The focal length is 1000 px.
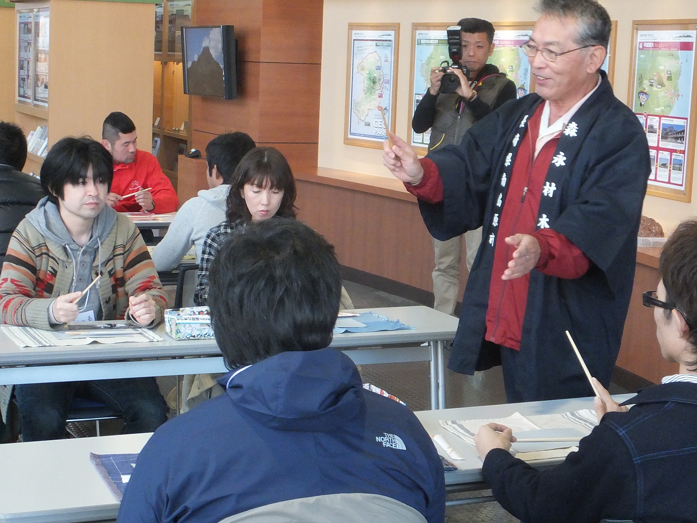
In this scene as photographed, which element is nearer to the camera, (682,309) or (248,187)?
(682,309)

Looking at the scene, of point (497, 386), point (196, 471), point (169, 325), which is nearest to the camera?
point (196, 471)

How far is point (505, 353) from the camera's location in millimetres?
2702

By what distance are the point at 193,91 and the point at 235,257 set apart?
7.89m

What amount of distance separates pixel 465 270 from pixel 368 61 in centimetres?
225

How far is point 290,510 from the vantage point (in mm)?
1282

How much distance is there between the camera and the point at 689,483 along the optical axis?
63.5 inches

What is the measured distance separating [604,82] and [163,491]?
1.75 m

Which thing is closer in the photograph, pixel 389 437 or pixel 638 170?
pixel 389 437

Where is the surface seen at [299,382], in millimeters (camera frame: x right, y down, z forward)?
(-64, 158, 1305)

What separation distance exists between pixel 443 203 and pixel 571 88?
469 mm

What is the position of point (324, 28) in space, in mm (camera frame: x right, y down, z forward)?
(-199, -1954, 8371)

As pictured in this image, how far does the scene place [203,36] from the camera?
28.5 ft

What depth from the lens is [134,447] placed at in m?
2.09

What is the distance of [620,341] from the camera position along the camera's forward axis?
100 inches

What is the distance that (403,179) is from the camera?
2.70m

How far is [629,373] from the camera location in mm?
5261

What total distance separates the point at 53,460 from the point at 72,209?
4.36 ft

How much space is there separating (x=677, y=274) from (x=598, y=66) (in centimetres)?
101

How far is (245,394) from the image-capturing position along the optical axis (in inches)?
52.2

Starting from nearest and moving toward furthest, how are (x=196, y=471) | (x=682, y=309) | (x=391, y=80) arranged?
1. (x=196, y=471)
2. (x=682, y=309)
3. (x=391, y=80)

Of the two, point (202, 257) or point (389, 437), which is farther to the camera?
point (202, 257)

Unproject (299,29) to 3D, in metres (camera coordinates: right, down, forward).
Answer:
(-0.40, -1.91, 8.25)
